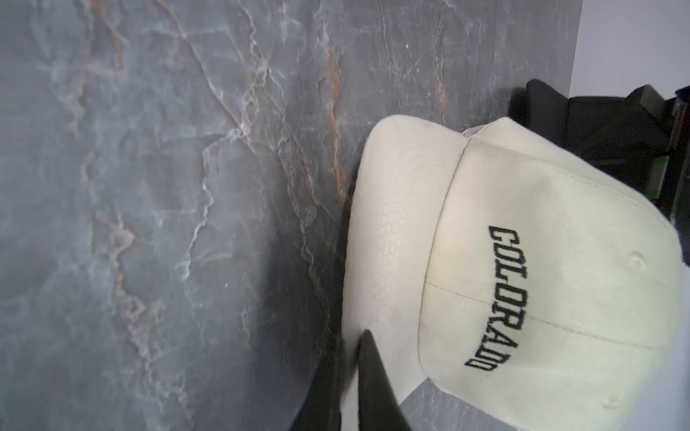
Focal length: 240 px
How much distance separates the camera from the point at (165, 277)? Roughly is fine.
Around 0.09 metres.
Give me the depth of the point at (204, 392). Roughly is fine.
Around 0.10 metres.
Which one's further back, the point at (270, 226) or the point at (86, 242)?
The point at (270, 226).
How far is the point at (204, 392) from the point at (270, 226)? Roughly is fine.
Around 0.07 metres.
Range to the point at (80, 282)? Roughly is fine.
Around 0.08 metres.
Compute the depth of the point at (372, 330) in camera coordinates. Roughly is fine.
Around 0.13 metres.
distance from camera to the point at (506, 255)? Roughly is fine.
Around 0.14 metres.
